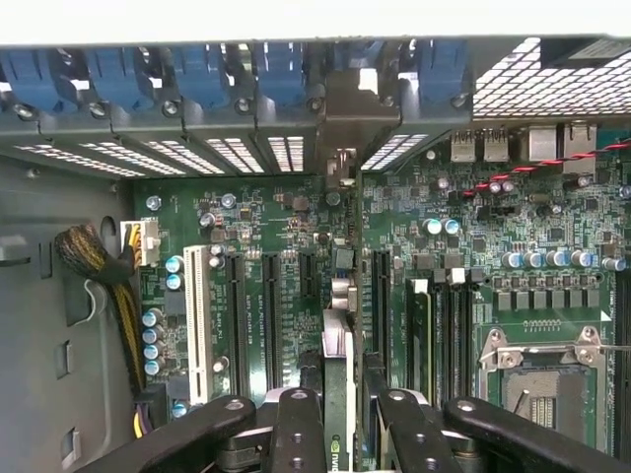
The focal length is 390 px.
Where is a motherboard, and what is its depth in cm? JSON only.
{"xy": [485, 265], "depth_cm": 22.2}
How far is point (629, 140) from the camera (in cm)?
21.2
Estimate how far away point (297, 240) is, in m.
0.219
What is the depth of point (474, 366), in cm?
22.4
